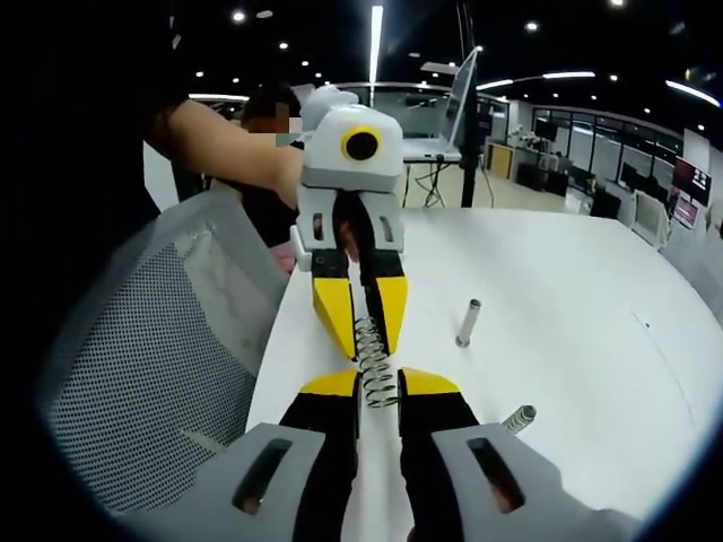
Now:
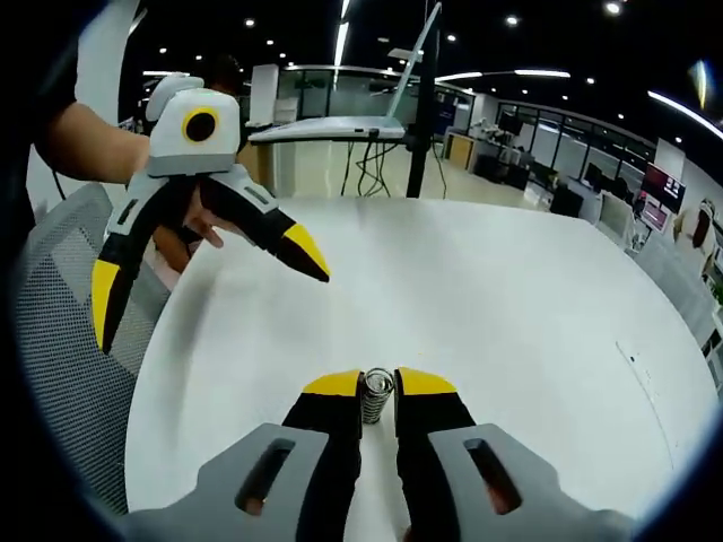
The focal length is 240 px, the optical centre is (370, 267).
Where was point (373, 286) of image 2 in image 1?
[449, 270]
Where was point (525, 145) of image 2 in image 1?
[562, 149]
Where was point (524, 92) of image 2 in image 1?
[555, 95]
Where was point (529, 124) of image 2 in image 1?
[564, 128]
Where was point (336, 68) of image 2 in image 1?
[371, 84]
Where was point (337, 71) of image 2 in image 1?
[373, 88]
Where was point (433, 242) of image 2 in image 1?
[487, 242]
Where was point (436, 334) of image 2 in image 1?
[495, 299]
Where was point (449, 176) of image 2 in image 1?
[495, 187]
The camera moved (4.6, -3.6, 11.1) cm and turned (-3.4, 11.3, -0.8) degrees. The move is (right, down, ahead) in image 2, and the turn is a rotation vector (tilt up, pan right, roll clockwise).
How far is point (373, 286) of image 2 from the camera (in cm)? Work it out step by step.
Same point in image 1: (449, 270)
Lens distortion: small
Corrected for the turn = (449, 270) rotated by (3.4, -11.3, 0.8) degrees = (399, 257)
Shift in y = 257 − 286 = -29 px
Pixels from centre = 257 − 267 = -10 px
Depth = (focal length × move down − pixels from centre × move ahead) / shift = (240 × (-3.6) − (-10) × 11.1) / (-29) = (-864 − (-111)) / (-29) = -753 / (-29) = 26.0 cm
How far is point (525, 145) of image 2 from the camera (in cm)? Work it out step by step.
Same point in image 1: (562, 149)
Lens distortion: too large to triangulate
Estimated depth ≈ 415.7 cm
